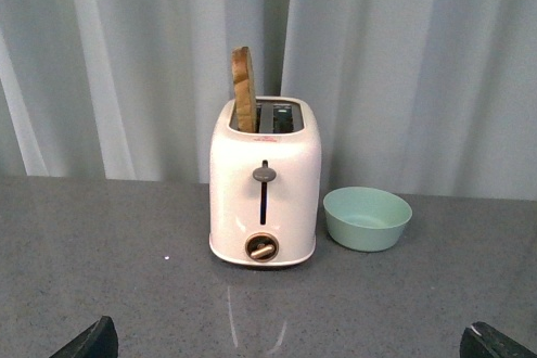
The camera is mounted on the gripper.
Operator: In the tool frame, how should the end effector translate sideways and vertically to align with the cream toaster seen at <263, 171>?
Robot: The alignment correction needed for the cream toaster seen at <263, 171> in gripper coordinates is 0.8 centimetres to the right and 8.8 centimetres down.
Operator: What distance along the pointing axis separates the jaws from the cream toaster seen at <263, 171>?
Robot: The cream toaster seen at <263, 171> is 34.1 centimetres ahead.
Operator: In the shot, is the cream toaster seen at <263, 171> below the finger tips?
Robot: No.
